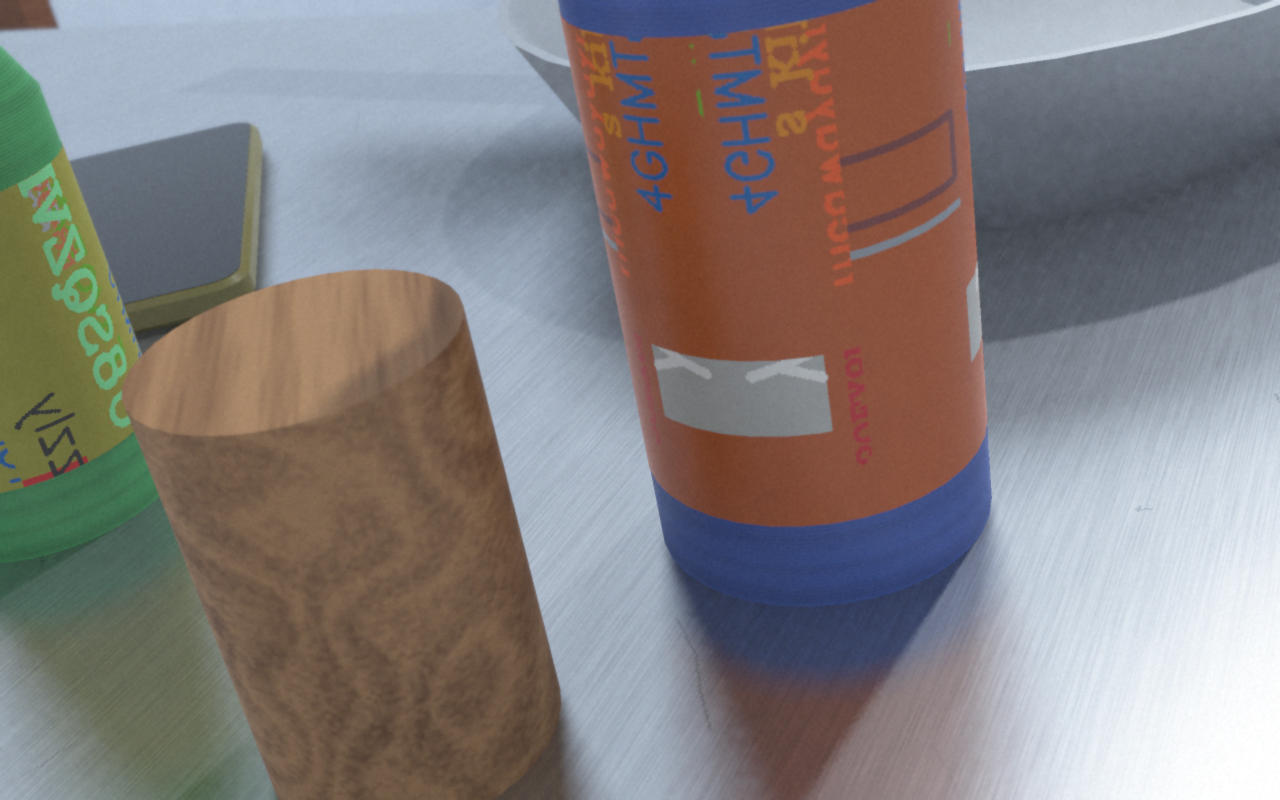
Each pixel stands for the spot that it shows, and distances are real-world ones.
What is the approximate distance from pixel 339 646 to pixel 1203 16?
1.117ft

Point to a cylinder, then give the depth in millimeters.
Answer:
(352, 536), 176 millimeters

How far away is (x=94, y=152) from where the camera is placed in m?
0.509

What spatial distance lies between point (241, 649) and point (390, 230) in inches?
8.72

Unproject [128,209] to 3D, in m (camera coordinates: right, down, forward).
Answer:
(-0.146, -0.054, 0.422)

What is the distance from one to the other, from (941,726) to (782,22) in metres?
0.095

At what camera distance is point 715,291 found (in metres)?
0.202

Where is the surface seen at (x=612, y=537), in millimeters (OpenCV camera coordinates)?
(-5, 23, 251)

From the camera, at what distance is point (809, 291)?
0.654 ft

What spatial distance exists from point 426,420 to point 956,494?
0.089 m

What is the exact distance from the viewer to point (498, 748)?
19.9 cm

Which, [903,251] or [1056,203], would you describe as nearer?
[903,251]

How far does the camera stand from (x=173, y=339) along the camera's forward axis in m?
0.195

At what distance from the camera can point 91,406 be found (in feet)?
0.897

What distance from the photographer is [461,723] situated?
194 millimetres

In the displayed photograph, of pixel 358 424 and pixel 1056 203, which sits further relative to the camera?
pixel 1056 203

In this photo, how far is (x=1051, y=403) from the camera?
264 mm

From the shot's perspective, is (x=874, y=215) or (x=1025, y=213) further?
(x=1025, y=213)
